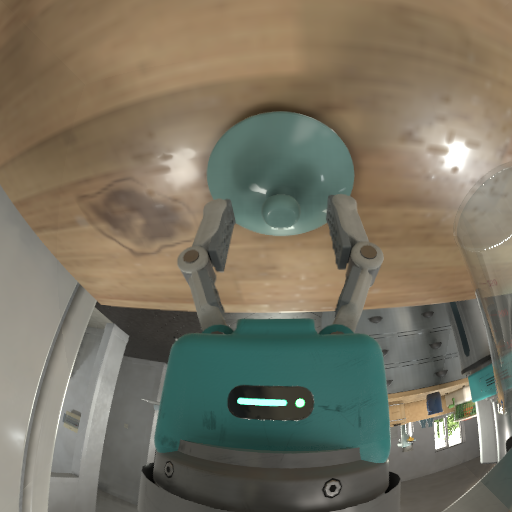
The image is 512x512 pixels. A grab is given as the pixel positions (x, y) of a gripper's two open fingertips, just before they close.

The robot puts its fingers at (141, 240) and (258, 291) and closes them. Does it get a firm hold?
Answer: Yes

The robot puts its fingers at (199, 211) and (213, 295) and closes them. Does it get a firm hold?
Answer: Yes

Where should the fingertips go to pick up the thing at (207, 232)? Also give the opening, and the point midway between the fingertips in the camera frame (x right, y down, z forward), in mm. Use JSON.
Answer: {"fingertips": [[163, 247], [252, 274]], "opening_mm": 39, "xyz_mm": [-20, 2, 103]}

